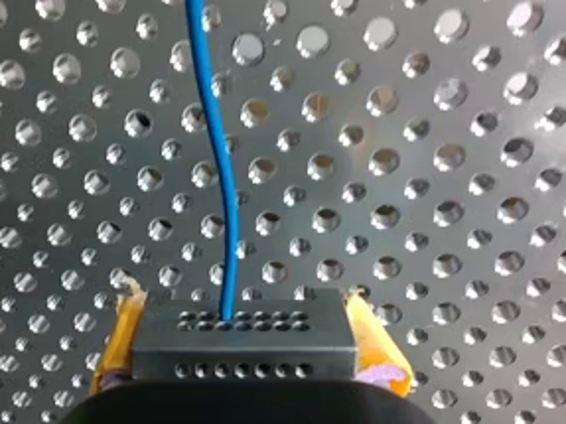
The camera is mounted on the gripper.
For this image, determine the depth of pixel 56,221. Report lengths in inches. roughly 8.5 in
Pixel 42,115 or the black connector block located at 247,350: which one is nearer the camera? the black connector block located at 247,350
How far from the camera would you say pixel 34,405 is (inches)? roughly 10.1 in
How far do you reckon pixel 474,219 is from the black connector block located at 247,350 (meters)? roughly 0.124 m
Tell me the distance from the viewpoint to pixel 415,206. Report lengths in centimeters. roughly 20.5 cm
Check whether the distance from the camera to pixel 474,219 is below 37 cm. yes
